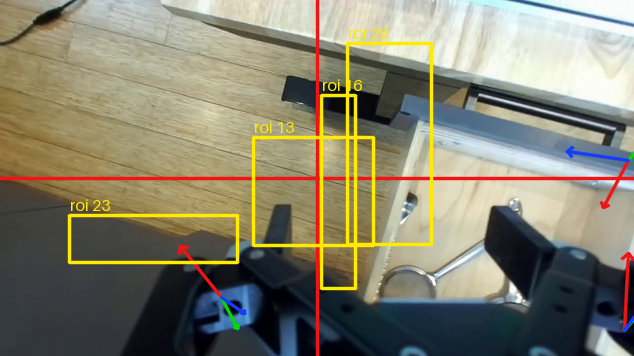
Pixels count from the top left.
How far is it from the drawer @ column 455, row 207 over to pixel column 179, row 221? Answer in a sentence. Measured in 3D, the distance from the drawer @ column 455, row 207 to pixel column 179, row 221 is 1.03 m.
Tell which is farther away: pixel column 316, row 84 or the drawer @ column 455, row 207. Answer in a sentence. Checking pixel column 316, row 84 against the drawer @ column 455, row 207, the farther from the camera turns out to be pixel column 316, row 84.
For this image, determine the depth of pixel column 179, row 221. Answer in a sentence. In camera coordinates, pixel column 179, row 221 has a depth of 1.27 m.
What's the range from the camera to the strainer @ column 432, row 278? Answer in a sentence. The strainer @ column 432, row 278 has a depth from the camera of 0.49 m.
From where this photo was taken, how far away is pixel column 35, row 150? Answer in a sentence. Relative to the camera, pixel column 35, row 150 sits at a depth of 1.32 m.
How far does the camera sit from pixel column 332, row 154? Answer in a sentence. Seen from the camera, pixel column 332, row 154 lies at a depth of 1.21 m.
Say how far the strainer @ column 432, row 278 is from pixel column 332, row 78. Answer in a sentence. The distance of the strainer @ column 432, row 278 from pixel column 332, row 78 is about 0.84 m.
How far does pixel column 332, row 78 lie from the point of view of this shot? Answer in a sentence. From the lens, pixel column 332, row 78 is about 1.19 m away.
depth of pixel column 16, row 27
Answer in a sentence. In this image, the depth of pixel column 16, row 27 is roughly 1.32 m.
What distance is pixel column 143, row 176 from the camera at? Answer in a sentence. The depth at pixel column 143, row 176 is 1.27 m.
